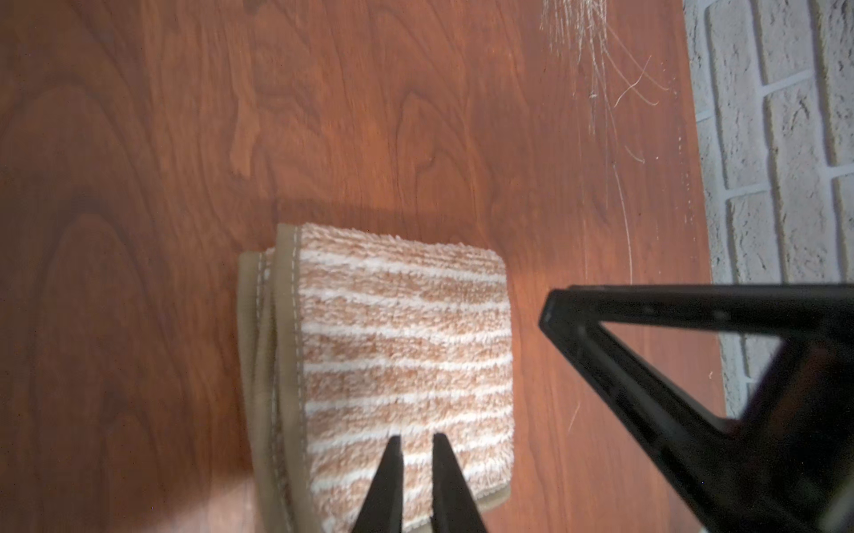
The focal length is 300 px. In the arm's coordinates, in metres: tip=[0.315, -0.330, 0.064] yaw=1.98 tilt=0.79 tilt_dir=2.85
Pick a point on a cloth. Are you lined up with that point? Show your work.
Cloth: at (375, 341)
Going straight down, the gripper lands at: (385, 414)
Error right in the picture ≈ -0.005 m
Error up in the picture ≈ 0.026 m
Picture right, in the arm's axes = (cos(yaw), sin(yaw)) = (cos(1.98), sin(1.98)) = (-0.398, 0.917)
Picture up, in the arm's axes = (-sin(yaw), cos(yaw)) = (-0.917, -0.398)
Move = error right × picture right + error up × picture up = -0.005 × (-0.398, 0.917) + 0.026 × (-0.917, -0.398) = (-0.022, -0.015) m
Target = tip + move = (0.315, -0.330) + (-0.022, -0.015) = (0.293, -0.345) m
Distance to move = √((-0.022)² + (-0.015)²) = 0.027 m
Lined up (within 0.02 m)? 0.027 ≥ 0.02, so no
